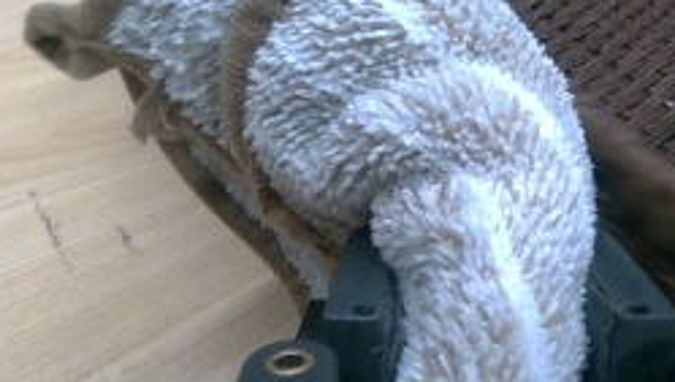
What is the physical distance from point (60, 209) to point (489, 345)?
7.90 inches

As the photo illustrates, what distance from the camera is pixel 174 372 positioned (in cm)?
19.5

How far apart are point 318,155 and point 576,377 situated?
0.049 metres

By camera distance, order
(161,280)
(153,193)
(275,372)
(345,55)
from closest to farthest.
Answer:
1. (275,372)
2. (345,55)
3. (161,280)
4. (153,193)

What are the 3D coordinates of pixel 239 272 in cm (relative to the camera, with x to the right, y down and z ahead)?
(-3.5, 3.0, 22.0)

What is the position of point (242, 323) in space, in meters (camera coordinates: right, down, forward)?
(-0.032, 0.046, 0.207)

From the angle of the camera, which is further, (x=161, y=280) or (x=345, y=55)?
(x=161, y=280)

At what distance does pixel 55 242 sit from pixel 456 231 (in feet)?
0.610

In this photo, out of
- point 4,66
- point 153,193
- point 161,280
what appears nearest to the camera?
point 161,280

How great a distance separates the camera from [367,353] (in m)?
0.074

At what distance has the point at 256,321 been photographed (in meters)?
0.208

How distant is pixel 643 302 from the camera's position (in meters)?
0.073

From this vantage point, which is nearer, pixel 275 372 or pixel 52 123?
pixel 275 372

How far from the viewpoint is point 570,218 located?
8.1 centimetres

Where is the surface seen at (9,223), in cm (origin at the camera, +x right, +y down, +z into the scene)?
(-11.7, 1.2, 22.9)

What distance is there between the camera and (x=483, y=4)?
0.090 m

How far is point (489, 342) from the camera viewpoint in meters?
0.074

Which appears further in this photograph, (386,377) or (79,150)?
(79,150)

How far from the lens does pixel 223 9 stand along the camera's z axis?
0.105 metres

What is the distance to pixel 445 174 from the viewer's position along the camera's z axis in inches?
3.29

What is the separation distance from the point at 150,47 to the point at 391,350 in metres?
0.074

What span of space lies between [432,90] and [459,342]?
0.117 feet
